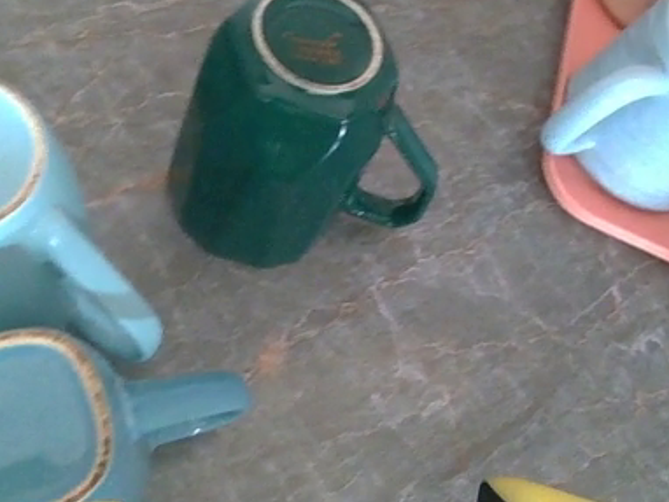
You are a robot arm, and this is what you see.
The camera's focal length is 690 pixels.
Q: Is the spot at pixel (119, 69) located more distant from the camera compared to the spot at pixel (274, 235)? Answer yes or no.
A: Yes.
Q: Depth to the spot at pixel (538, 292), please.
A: 36.5 centimeters.
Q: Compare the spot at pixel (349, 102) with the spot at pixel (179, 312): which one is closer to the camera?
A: The spot at pixel (349, 102).
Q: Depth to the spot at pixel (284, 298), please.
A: 32.0 centimeters.
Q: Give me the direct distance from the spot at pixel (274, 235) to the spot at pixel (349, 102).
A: 7.9 centimeters.
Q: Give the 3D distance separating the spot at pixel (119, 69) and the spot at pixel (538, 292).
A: 24.3 centimeters.
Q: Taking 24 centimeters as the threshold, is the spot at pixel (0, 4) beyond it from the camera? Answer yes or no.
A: Yes.
